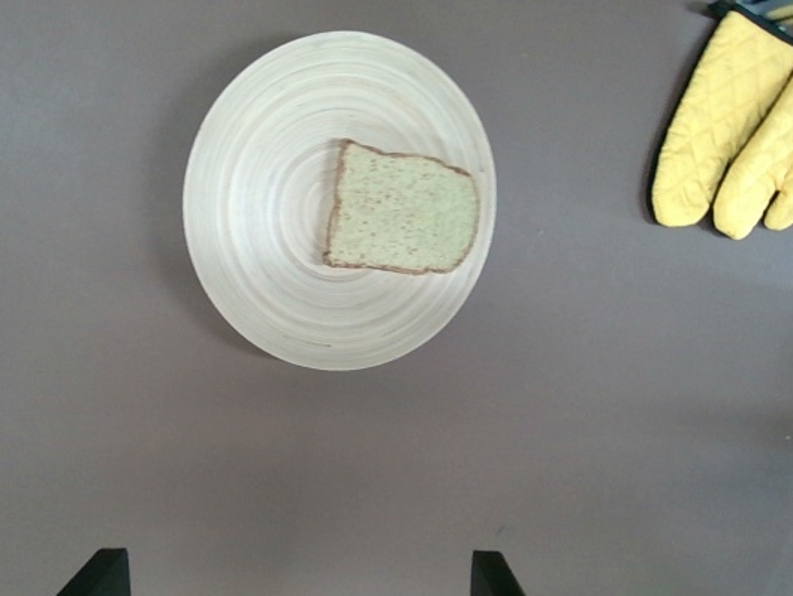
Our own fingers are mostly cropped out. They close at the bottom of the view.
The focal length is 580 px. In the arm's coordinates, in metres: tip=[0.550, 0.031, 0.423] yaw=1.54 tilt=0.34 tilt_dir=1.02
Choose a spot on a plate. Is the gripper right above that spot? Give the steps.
Plate: at (261, 171)
Going straight down, the gripper lands at: (194, 324)
Gap right in the picture ≈ 0.069 m
Gap up in the picture ≈ 0.141 m
Picture right, in the arm's axes = (cos(yaw), sin(yaw)) = (cos(1.54), sin(1.54)) = (0.031, 1.000)
Picture up, in the arm's axes = (-sin(yaw), cos(yaw)) = (-1.000, 0.031)
Move = gap right · picture right + gap up · picture up = 0.069 · (0.031, 1.000) + 0.141 · (-1.000, 0.031) = (-0.139, 0.073) m
New position = tip + move = (0.550, 0.031) + (-0.139, 0.073) = (0.411, 0.104) m
Length of the move = √((-0.139)² + 0.073²) = 0.157 m
Lined up (within 0.02 m)? 0.157 ≥ 0.02, so no
